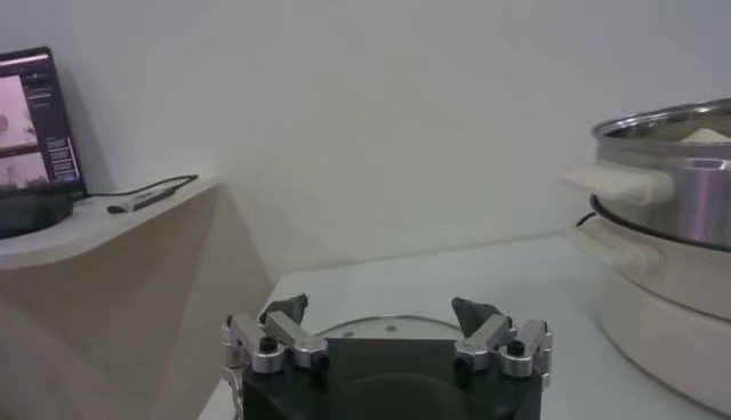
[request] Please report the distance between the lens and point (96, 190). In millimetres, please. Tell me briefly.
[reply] Judging by eye, point (96, 190) is 691 mm from the camera.
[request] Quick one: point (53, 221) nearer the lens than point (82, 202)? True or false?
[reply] true
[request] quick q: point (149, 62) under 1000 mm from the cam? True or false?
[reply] true
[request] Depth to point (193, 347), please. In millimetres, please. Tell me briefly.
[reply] Point (193, 347) lies at roughly 785 mm from the camera.
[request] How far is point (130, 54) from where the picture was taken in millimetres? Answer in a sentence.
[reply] From where the picture was taken, point (130, 54) is about 621 mm away.
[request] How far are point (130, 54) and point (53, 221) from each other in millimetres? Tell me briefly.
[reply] Point (130, 54) and point (53, 221) are 321 mm apart.
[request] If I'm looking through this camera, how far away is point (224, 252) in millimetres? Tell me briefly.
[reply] Point (224, 252) is at a depth of 720 mm.
